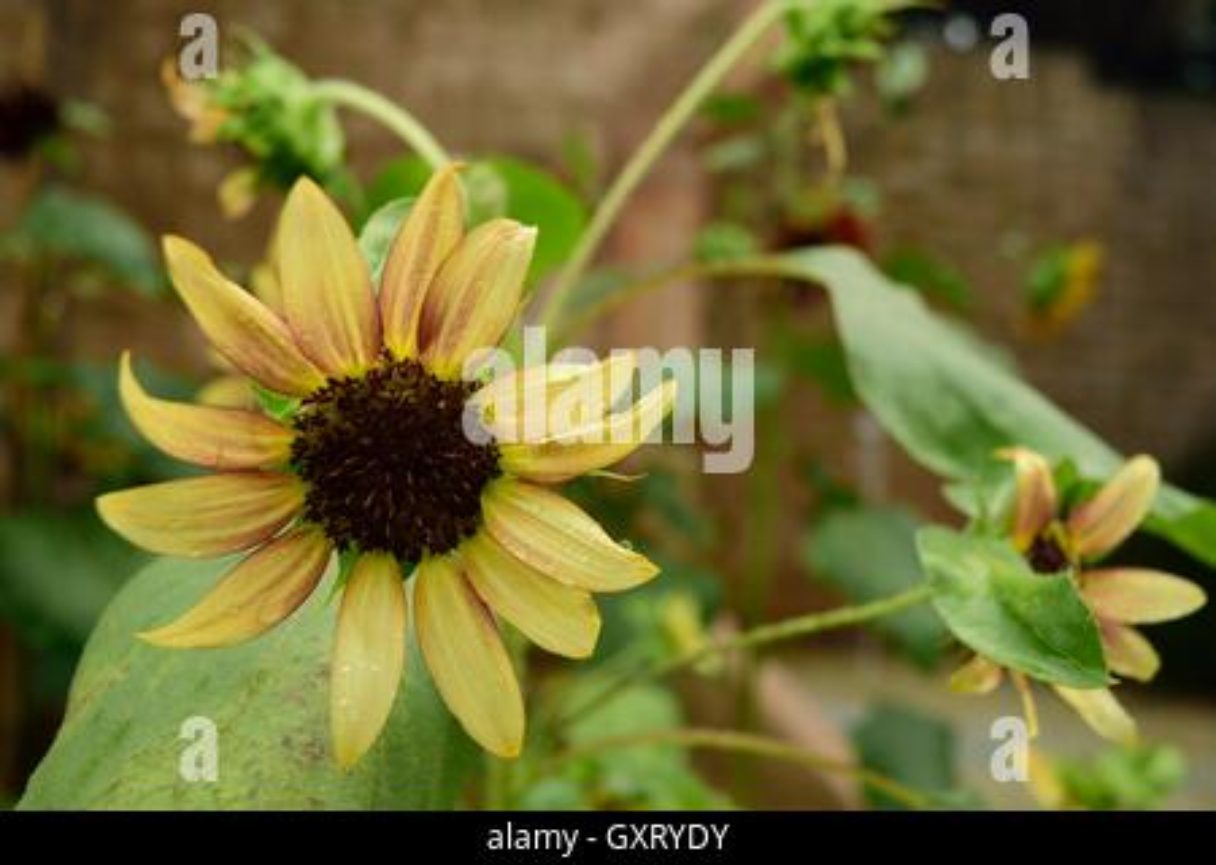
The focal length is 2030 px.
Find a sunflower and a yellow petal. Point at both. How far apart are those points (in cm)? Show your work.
Sunflower: pixel (390, 466), depth: about 39.3 cm
Yellow petal: pixel (366, 655), depth: about 36.6 cm
Offset in the image plane: about 3.4 cm
Depth offset = 39.3 - 36.6 = 2.7 cm
Distance = sqrt(offset in the image plane^2 + depth offset^2) = sqrt(3.4^2 + 2.7^2) = 4.3 cm
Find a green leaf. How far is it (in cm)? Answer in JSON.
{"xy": [244, 717], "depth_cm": 37.5}
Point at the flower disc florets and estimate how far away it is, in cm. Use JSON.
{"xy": [393, 463], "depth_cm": 39.4}
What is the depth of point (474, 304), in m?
0.37
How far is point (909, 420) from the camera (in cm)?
50.5
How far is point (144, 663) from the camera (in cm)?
39.2
